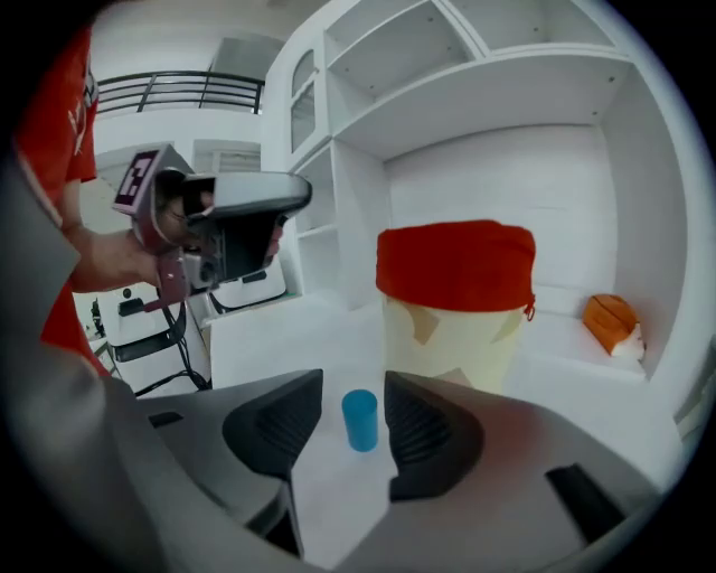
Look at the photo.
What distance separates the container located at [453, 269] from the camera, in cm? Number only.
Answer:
11.5
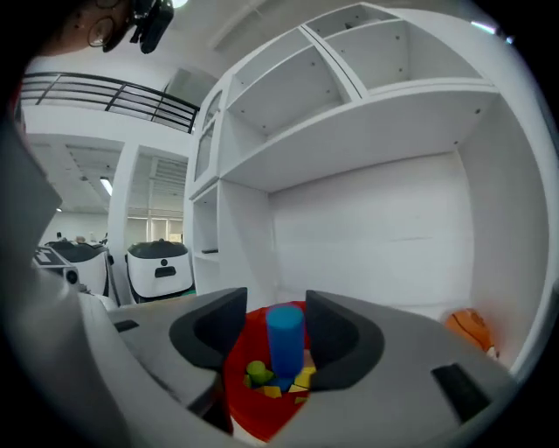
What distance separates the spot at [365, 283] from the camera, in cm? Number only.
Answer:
32.1
